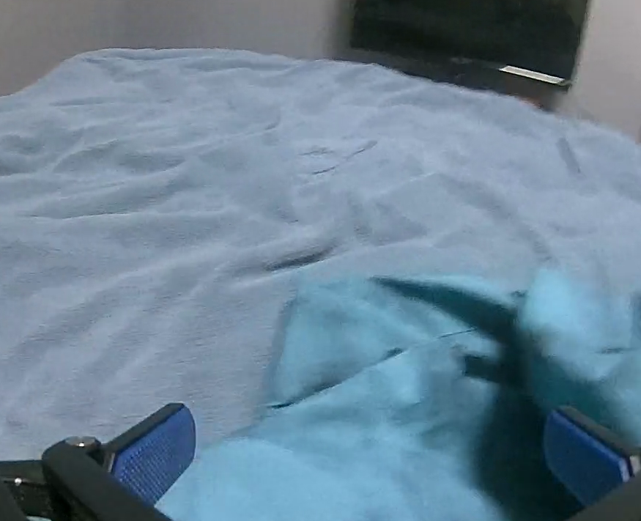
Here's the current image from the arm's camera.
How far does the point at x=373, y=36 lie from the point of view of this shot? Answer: 1.739 m
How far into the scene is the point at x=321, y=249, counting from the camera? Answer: 0.462 m
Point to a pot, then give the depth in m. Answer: This image doesn't seem to have a pot in it.
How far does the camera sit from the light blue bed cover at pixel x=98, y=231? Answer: 0.431 m
